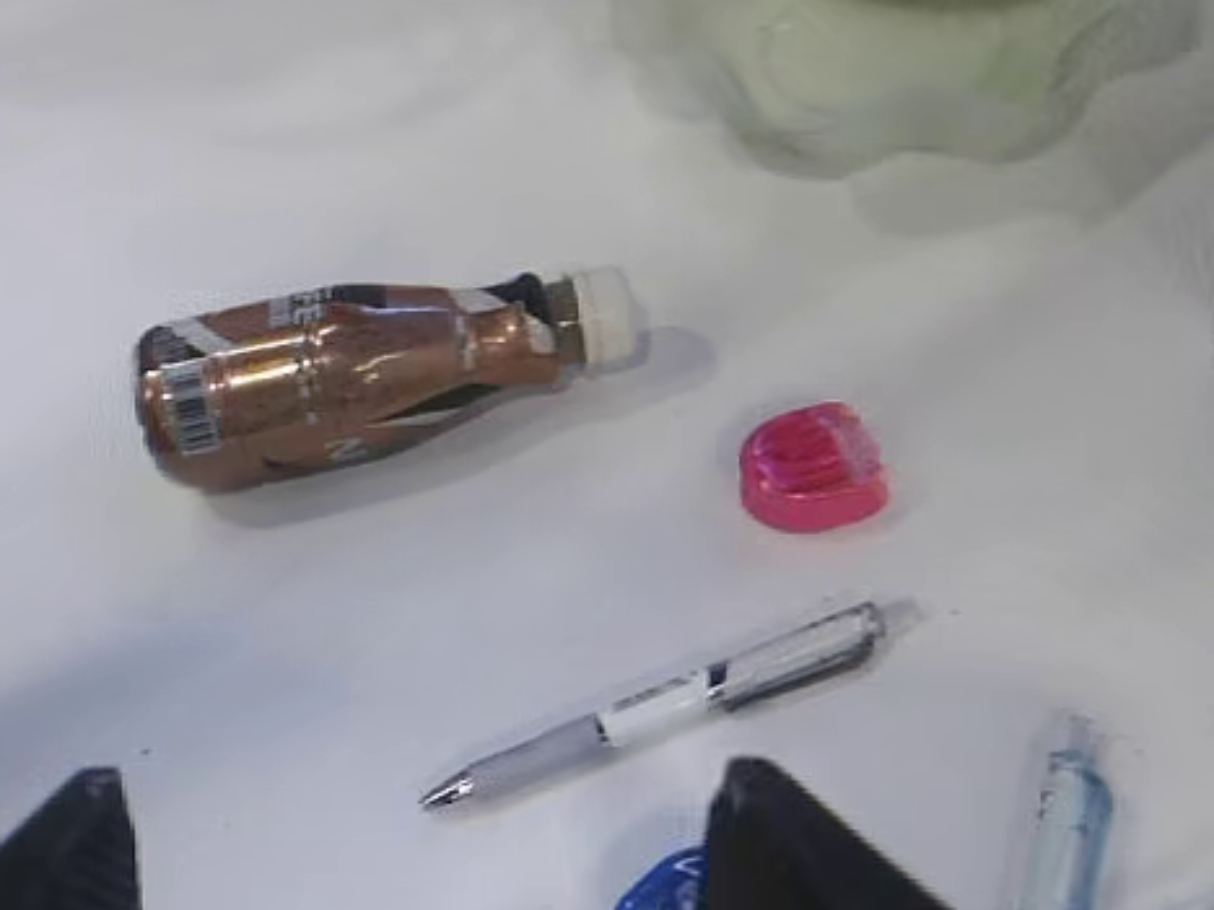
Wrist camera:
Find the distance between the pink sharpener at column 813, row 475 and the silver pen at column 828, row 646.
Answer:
5.5 cm
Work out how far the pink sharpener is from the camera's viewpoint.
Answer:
38.1 cm
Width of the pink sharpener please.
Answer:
4.0 cm
